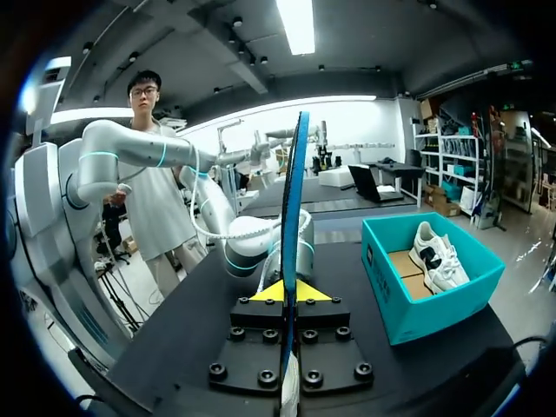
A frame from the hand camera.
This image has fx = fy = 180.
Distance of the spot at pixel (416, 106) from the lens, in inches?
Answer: I'd estimate 132.4 inches.
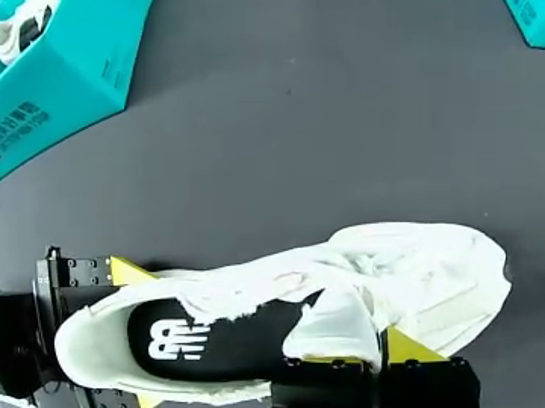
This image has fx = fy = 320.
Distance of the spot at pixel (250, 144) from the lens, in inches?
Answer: I'd estimate 10.4 inches.
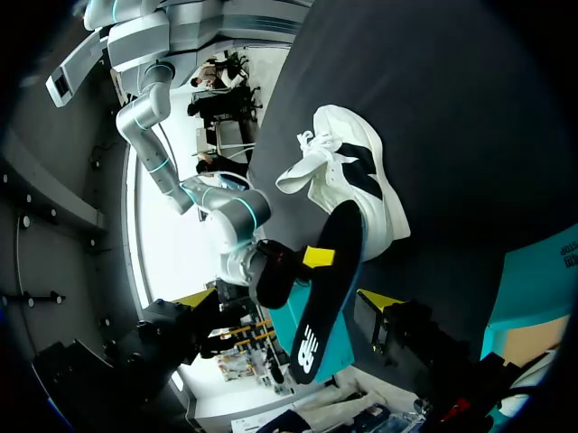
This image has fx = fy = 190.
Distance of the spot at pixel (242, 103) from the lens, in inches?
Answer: I'd estimate 111.6 inches.
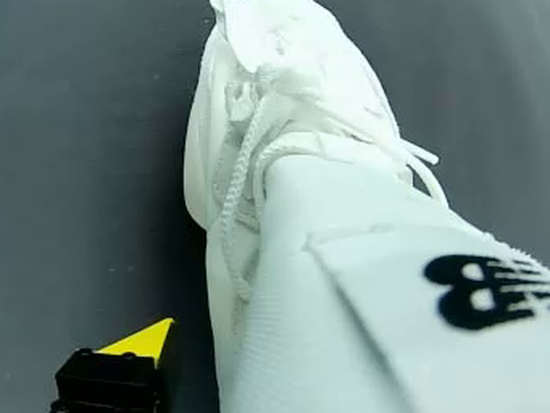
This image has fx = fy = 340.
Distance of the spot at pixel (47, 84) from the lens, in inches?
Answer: I'd estimate 6.5 inches.
